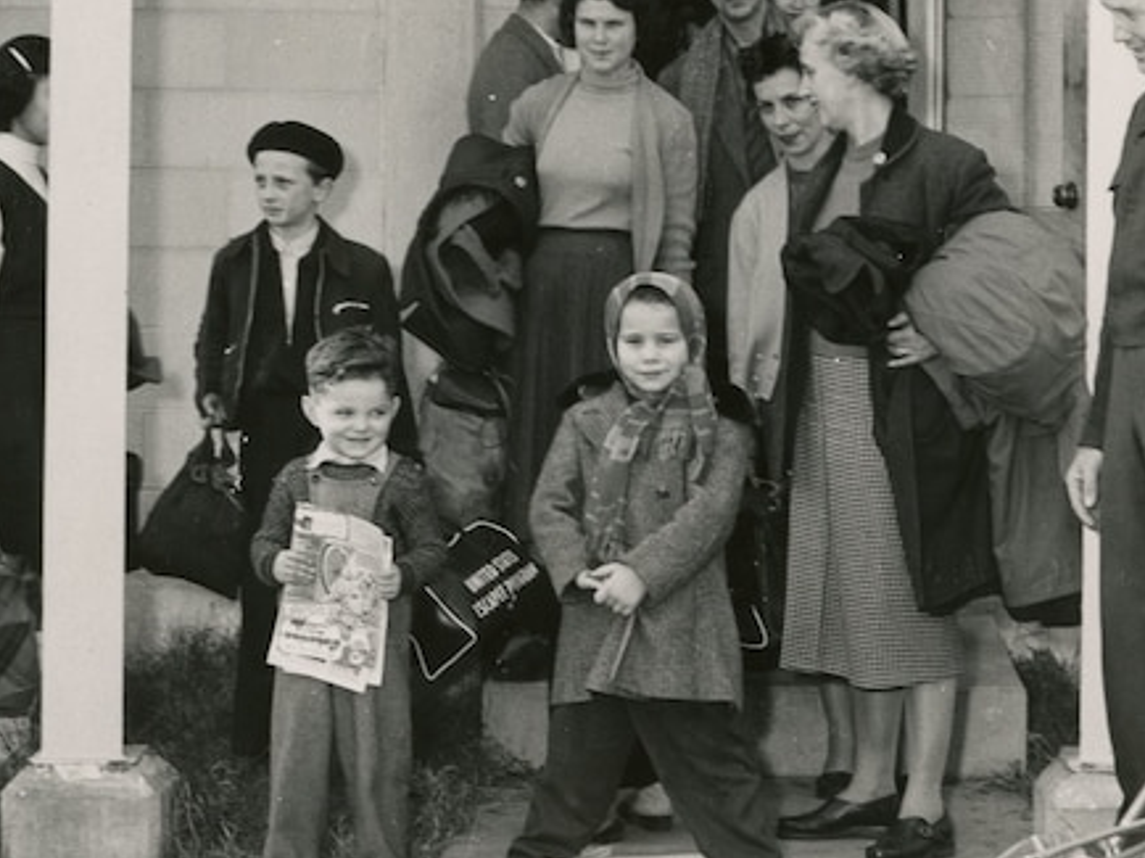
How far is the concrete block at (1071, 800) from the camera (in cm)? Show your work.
Opposite edges: (1077, 747), (1077, 840)
Physical size: about 21.2 cm
Size in the image = 840 - 747 = 93 px
Focal length: about 2760 px
Depth = focal length * physical size / size in the image = 2760 * 21.2 / 93 = 629.2 cm
